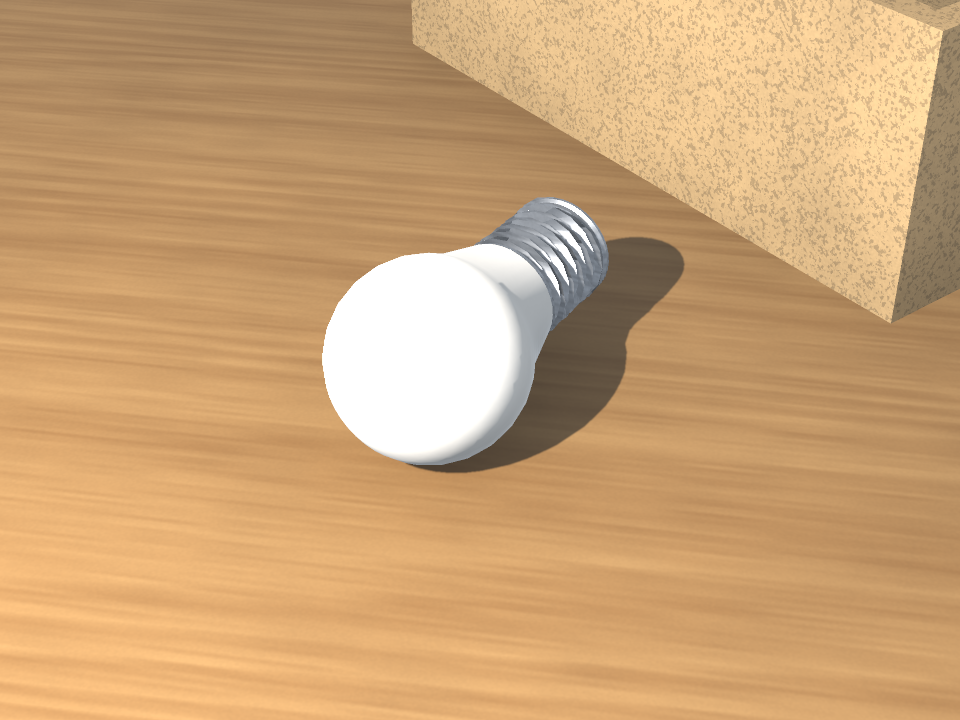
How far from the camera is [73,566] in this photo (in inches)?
12.28

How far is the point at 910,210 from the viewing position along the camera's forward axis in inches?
14.23

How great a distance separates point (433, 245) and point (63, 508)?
0.414 ft

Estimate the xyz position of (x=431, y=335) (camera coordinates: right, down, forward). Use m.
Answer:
(-0.009, -0.005, 0.309)

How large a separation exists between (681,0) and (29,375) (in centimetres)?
18.4

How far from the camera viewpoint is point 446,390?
310 millimetres

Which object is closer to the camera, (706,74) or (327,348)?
(327,348)

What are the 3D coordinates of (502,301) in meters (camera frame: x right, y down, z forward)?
(0.005, -0.012, 0.319)

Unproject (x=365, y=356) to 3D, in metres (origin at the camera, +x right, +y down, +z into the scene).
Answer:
(-0.023, -0.001, 0.312)

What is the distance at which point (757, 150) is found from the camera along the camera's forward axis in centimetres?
39.6

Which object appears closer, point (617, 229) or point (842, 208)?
point (842, 208)

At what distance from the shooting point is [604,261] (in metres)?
0.360

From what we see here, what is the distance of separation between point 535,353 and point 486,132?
14.3 centimetres

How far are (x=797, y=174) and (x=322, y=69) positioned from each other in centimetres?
17.2

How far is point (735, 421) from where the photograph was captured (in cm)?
34.9

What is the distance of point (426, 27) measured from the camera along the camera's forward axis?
0.500 meters

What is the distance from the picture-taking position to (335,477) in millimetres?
334

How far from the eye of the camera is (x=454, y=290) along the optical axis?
0.314m

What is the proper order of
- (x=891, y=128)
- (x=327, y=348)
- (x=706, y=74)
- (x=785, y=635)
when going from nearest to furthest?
(x=785, y=635) < (x=327, y=348) < (x=891, y=128) < (x=706, y=74)

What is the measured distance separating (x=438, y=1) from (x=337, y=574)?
0.773 ft

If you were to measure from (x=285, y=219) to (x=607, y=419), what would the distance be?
0.386 feet

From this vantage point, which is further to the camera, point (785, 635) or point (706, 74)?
point (706, 74)

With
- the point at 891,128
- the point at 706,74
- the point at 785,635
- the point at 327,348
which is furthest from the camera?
the point at 706,74
